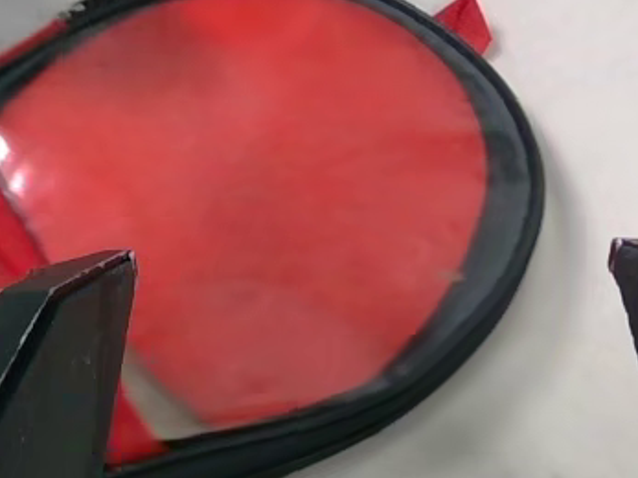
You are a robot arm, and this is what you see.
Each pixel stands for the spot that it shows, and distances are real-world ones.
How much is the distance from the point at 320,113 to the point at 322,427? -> 9.8 centimeters
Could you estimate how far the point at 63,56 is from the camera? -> 24.4 centimeters
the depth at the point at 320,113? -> 23.5 centimeters
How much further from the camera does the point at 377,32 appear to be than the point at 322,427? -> 4.6 centimeters
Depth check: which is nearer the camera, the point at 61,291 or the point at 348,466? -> The point at 61,291
